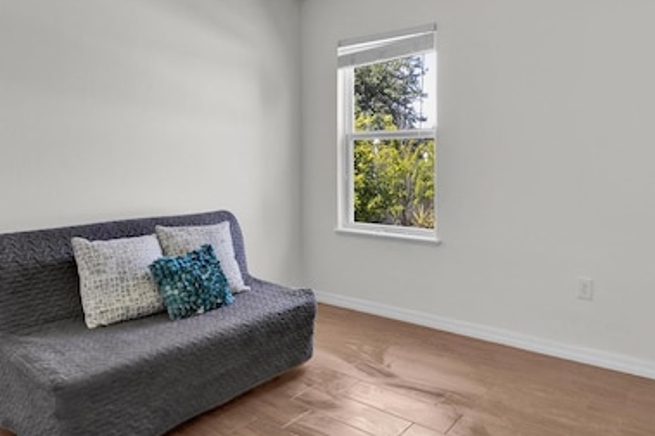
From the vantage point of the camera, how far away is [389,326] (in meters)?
3.62

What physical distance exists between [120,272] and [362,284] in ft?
6.23

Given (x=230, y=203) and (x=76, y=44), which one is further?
(x=230, y=203)

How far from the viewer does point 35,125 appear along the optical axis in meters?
2.68

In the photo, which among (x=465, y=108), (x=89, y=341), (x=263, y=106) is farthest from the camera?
(x=263, y=106)

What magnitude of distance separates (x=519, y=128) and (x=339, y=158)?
1.45m

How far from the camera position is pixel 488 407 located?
8.08 ft

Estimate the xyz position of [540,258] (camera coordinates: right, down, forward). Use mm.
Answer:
(1283, 235, 3069)

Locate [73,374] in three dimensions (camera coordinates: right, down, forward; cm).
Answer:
(-92, 56, 197)

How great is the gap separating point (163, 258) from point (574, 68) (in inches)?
98.4

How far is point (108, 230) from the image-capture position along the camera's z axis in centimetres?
281

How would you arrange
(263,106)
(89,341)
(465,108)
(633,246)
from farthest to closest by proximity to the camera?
1. (263,106)
2. (465,108)
3. (633,246)
4. (89,341)

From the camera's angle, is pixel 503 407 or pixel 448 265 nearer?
pixel 503 407

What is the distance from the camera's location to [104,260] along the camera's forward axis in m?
2.54

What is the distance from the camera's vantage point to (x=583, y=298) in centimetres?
293

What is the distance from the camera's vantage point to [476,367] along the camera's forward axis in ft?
9.54

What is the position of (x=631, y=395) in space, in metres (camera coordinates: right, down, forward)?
(1.49, 0.86, 2.55)

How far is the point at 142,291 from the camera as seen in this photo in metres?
2.59

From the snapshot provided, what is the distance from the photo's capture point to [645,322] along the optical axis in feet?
8.99

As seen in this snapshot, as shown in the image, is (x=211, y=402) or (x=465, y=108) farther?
(x=465, y=108)

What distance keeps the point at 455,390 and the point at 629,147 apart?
1.58 metres

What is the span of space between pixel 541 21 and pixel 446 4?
0.66 metres

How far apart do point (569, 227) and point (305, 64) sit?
7.84 ft
